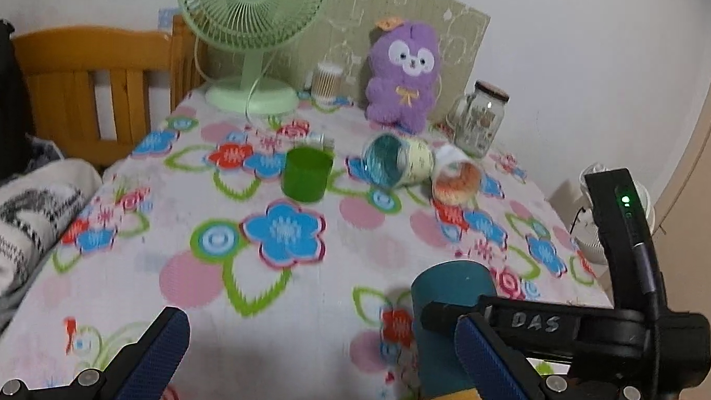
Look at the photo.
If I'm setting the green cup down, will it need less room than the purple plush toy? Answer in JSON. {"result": "yes"}
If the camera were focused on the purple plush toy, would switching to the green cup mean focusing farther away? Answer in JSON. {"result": "no"}
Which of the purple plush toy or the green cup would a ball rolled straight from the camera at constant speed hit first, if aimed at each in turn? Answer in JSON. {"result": "the green cup"}
